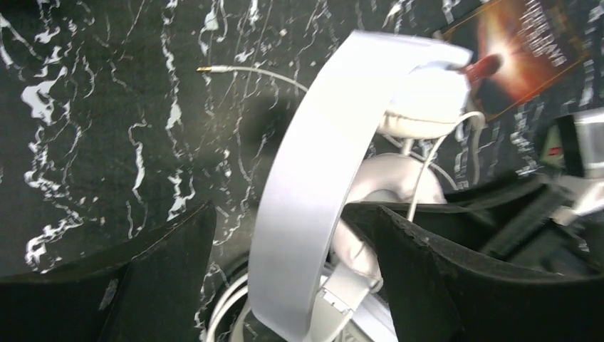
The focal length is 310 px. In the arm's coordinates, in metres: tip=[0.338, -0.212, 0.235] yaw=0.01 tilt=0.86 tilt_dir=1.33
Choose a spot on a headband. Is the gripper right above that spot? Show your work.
Headband: at (313, 164)
Where the gripper would land: (291, 210)
Error right in the picture ≈ -0.001 m
Error up in the picture ≈ 0.023 m
Picture right, in the arm's axes = (cos(yaw), sin(yaw)) = (cos(0.01), sin(0.01)) = (1.000, 0.010)
Picture up, in the arm's axes = (-sin(yaw), cos(yaw)) = (-0.010, 1.000)
Move = error right × picture right + error up × picture up = -0.001 × (1.000, 0.010) + 0.023 × (-0.010, 1.000) = (-0.001, 0.023) m
Target = tip + move = (0.338, -0.212) + (-0.001, 0.023) = (0.337, -0.189) m
Distance to move = √((-0.001)² + 0.023²) = 0.023 m
Lined up (within 0.02 m)? 0.023 ≥ 0.02, so no
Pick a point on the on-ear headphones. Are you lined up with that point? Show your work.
On-ear headphones: at (427, 107)
Where the gripper would land: (291, 210)
Error right in the picture ≈ 0.059 m
Error up in the picture ≈ 0.049 m
Picture right, in the arm's axes = (cos(yaw), sin(yaw)) = (cos(0.01), sin(0.01)) = (1.000, 0.010)
Picture up, in the arm's axes = (-sin(yaw), cos(yaw)) = (-0.010, 1.000)
Move = error right × picture right + error up × picture up = 0.059 × (1.000, 0.010) + 0.049 × (-0.010, 1.000) = (0.059, 0.050) m
Target = tip + move = (0.338, -0.212) + (0.059, 0.050) = (0.397, -0.162) m
Distance to move = √(0.059² + 0.050²) = 0.077 m
Lined up (within 0.02 m)? 0.077 ≥ 0.02, so no
